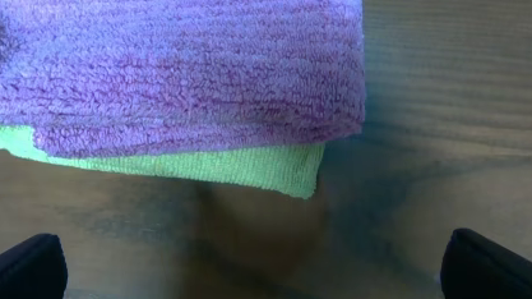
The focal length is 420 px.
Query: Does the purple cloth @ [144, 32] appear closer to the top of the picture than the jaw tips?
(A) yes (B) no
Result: A
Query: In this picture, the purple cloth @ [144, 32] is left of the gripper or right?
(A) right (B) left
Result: B
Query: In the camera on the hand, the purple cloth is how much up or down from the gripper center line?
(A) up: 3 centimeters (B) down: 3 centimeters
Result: A
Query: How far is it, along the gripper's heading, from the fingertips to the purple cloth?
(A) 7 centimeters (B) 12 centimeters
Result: A
